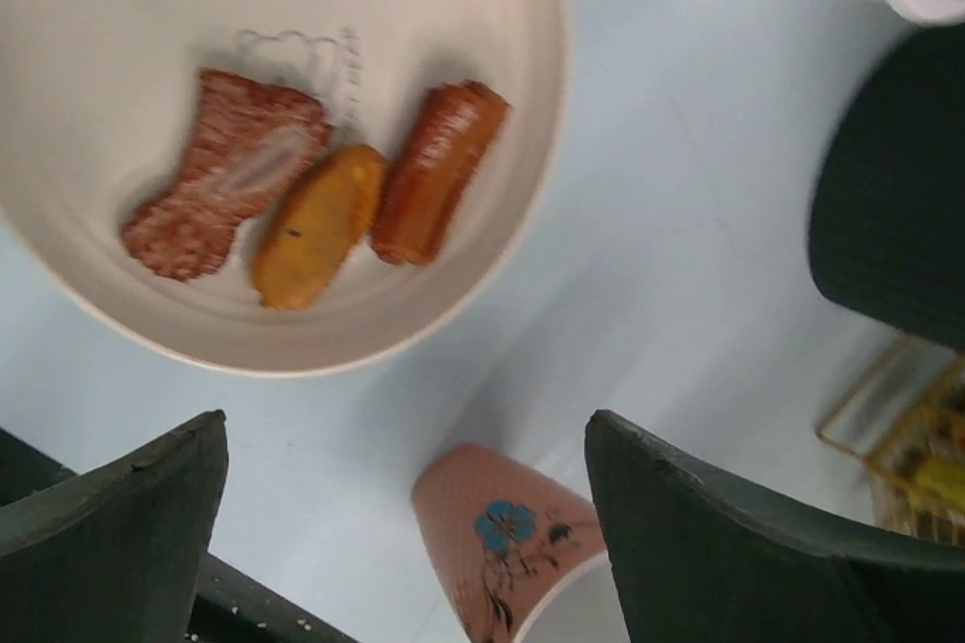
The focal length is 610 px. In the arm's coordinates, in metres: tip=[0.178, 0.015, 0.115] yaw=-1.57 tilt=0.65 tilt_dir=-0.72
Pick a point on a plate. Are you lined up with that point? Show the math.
Plate: at (61, 74)
Spot straight below the gripper: (295, 307)
Offset right in the picture ~ -0.062 m
Offset up in the picture ~ 0.080 m
Picture right, in the arm's axes = (cos(yaw), sin(yaw)) = (cos(-1.57), sin(-1.57)) = (0.001, -1.000)
Picture up, in the arm's axes = (-sin(yaw), cos(yaw)) = (1.000, 0.001)
Move = offset right * picture right + offset up * picture up = -0.062 * (0.001, -1.000) + 0.080 * (1.000, 0.001) = (0.080, 0.062) m
New position = tip + move = (0.178, 0.015) + (0.080, 0.062) = (0.258, 0.077) m
Distance to move = sqrt(0.080**2 + 0.062**2) = 0.101 m
Lined up (within 0.02 m)? 0.101 >= 0.02, so no
